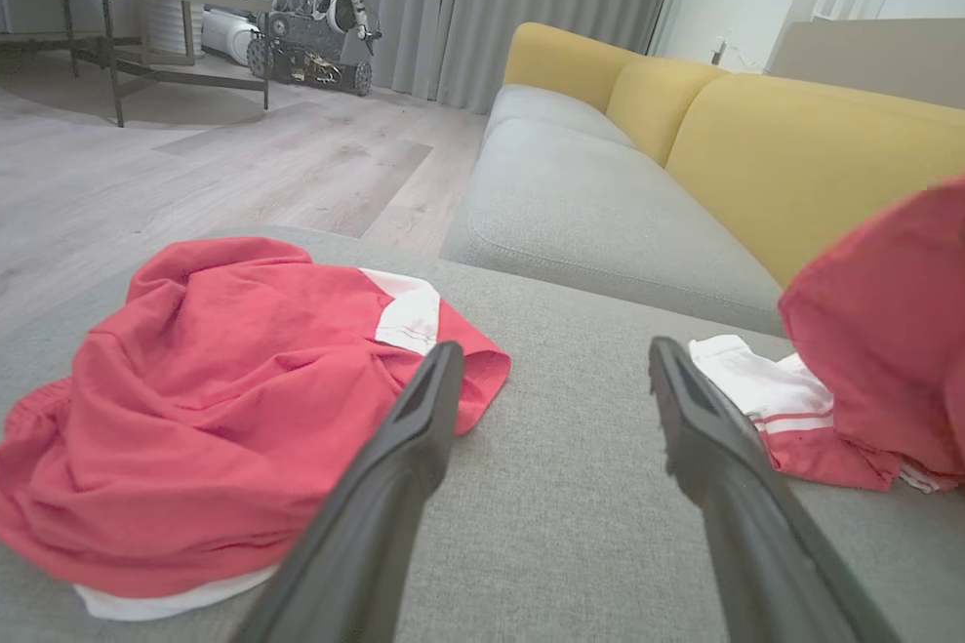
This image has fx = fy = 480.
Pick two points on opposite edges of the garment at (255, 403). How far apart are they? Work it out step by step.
Actual size ≈ 23.0 cm
Edges: (81, 592), (376, 272)
Apparent size = √((376 − 81)² + (592 − 272)²) = 435 px
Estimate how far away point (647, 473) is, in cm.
27.9
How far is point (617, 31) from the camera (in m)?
3.33
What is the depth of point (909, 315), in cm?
28.7
